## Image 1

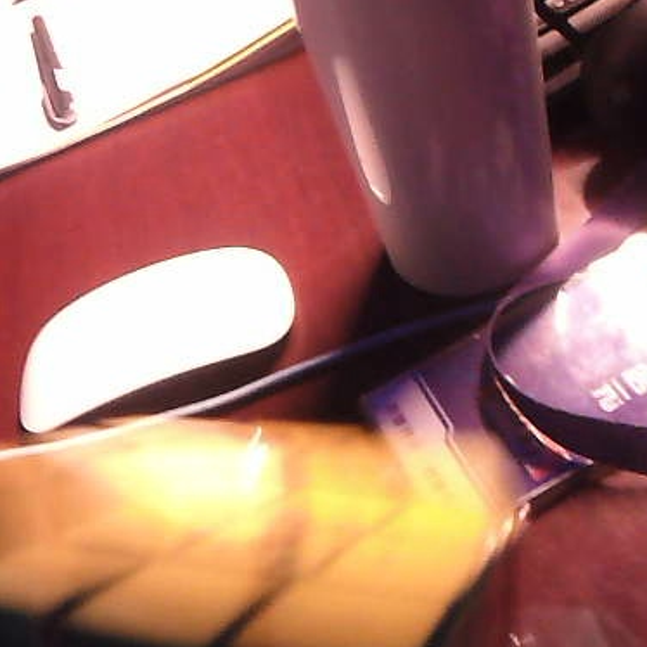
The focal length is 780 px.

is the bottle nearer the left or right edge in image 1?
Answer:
Right
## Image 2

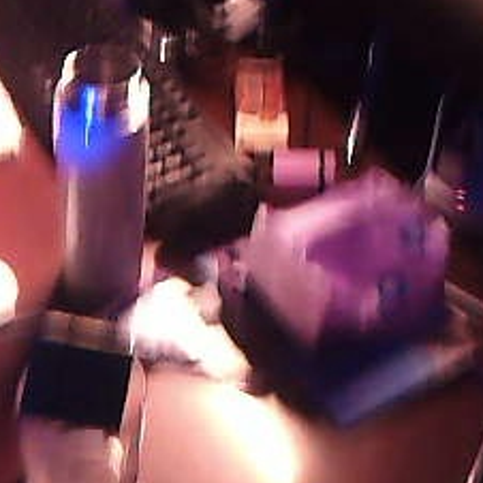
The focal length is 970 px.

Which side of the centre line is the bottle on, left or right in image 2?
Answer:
Left
